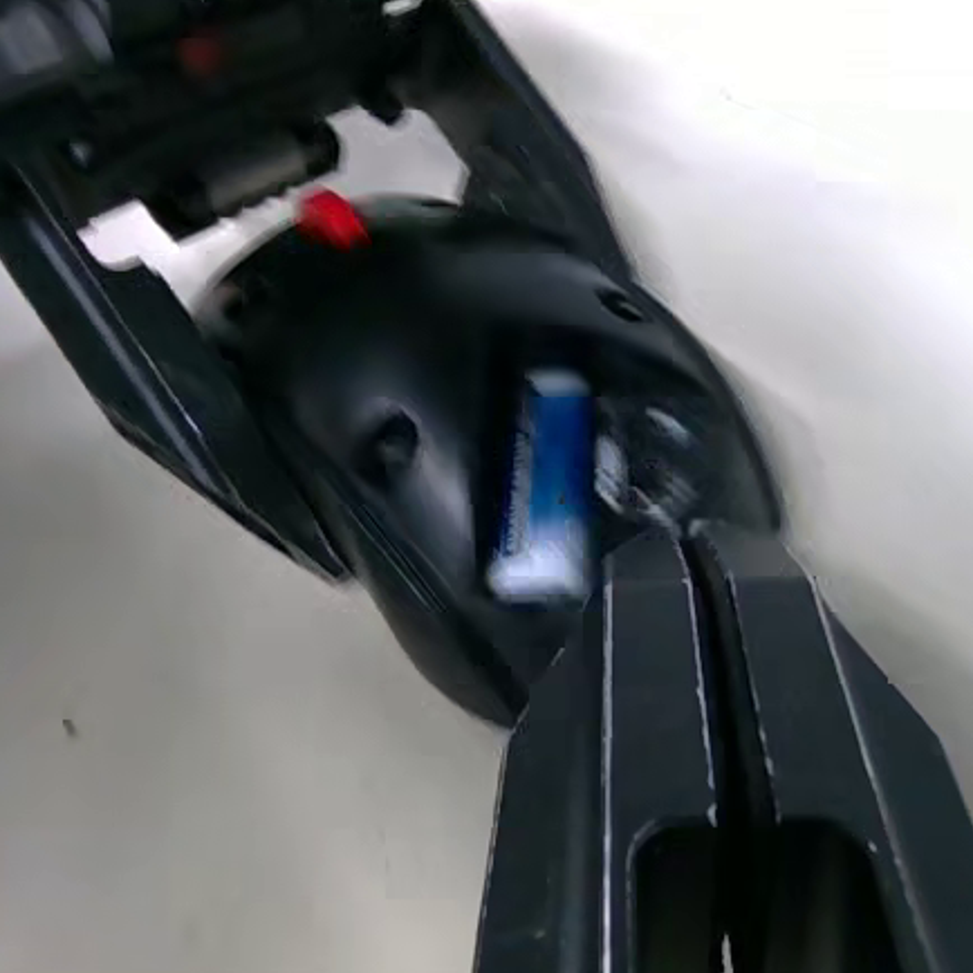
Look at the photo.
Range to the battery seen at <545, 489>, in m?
It's about 0.108 m away.

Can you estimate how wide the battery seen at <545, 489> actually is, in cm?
I'd say 1.0 cm.

